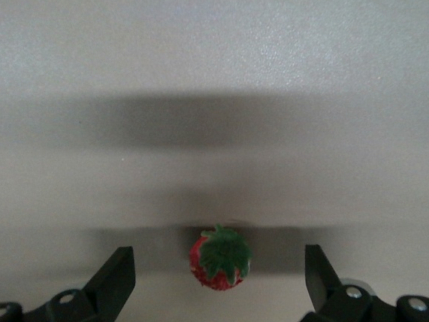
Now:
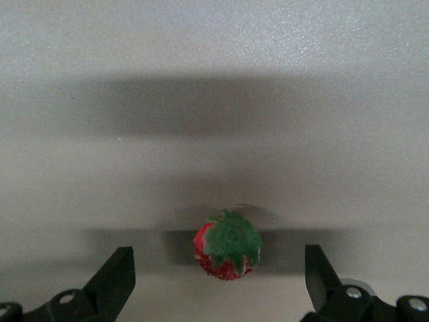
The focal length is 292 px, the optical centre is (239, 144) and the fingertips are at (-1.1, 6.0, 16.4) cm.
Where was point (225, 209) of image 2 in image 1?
[219, 224]
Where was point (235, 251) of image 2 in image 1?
[227, 262]
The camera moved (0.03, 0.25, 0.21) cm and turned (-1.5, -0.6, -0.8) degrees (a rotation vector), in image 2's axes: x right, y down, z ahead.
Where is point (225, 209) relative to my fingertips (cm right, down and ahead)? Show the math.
Same point in image 1: (219, 224)
Lens distortion: small
Without the rotation = (219, 224) rotated by (1.5, 0.6, 0.8) degrees = (221, 216)
Parallax in y = 216 − 209 = 7 px, too small to triangulate
Estimated depth ≈ 14.8 cm
Right of the camera = (x − centre x) × depth / focal length = (225 − 239) × 14.8 / 292 = -0.7 cm
Down from the camera = (y − centre y) × depth / focal length = (209 − 144) × 14.8 / 292 = 3.3 cm
From the fingertips = (right, down, depth) − fingertips = (-0.7, 3.3, 14.8) − (-1.1, 6.0, 16.4) = (0.4, -2.7, -1.6) cm
Would the fingertips close on that exact spot? no
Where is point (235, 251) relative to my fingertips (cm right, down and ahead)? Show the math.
Same point in image 1: (227, 262)
Lens distortion: small
Without the rotation = (227, 262) rotated by (1.5, 0.6, 0.8) degrees = (229, 253)
Parallax in x = 229 − 235 = -6 px, too small to triangulate
Estimated depth ≈ 13.5 cm
Right of the camera = (x − centre x) × depth / focal length = (235 − 239) × 13.5 / 292 = -0.2 cm
Down from the camera = (y − centre y) × depth / focal length = (251 − 144) × 13.5 / 292 = 4.9 cm
From the fingertips = (right, down, depth) − fingertips = (-0.2, 4.9, 13.5) − (-1.1, 6.0, 16.4) = (0.9, -1.1, -2.9) cm
Would the fingertips close on that exact spot? maybe
